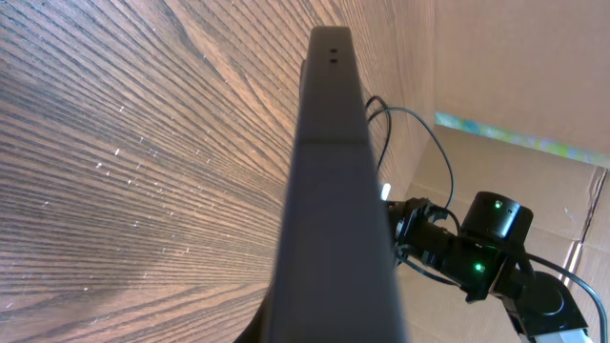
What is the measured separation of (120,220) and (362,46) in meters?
0.31

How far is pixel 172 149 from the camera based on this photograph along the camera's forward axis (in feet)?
0.62

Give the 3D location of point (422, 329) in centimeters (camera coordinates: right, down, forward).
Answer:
(32.9, 44.2, 86.5)

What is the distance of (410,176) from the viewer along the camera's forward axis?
0.93m

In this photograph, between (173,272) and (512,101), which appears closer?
(173,272)

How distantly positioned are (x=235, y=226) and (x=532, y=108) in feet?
2.58

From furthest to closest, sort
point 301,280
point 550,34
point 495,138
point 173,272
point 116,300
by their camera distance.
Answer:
1. point 495,138
2. point 550,34
3. point 173,272
4. point 116,300
5. point 301,280

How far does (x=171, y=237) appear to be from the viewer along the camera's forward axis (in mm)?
213

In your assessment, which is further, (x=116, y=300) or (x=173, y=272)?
(x=173, y=272)

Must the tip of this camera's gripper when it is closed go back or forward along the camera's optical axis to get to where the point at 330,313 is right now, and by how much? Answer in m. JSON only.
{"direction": "back", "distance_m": 0.056}

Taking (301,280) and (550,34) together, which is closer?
(301,280)

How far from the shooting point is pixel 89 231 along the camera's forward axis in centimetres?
16.3

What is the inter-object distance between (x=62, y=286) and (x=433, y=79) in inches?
30.83

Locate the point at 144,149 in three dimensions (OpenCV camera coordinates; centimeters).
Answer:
(-9.1, -1.3, 17.4)

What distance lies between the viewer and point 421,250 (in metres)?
0.42

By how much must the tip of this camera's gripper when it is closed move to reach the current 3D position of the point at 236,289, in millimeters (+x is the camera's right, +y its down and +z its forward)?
(-68, 83, 214)

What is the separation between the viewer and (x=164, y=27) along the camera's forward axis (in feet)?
0.53

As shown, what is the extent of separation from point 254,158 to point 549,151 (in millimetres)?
939

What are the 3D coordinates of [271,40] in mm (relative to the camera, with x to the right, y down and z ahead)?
(-26, -99, 231)

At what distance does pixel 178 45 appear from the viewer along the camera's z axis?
17.1cm

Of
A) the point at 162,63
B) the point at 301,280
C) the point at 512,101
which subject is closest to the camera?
the point at 301,280

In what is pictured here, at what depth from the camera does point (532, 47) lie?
1.867 ft

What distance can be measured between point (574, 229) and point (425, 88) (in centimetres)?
54.8

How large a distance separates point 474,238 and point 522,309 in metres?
0.09

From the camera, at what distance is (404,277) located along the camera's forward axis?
914 millimetres

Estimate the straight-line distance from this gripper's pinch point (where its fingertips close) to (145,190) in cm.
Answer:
13.2

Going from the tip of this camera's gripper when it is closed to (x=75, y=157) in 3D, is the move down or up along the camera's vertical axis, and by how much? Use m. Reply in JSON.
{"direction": "up", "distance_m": 0.041}
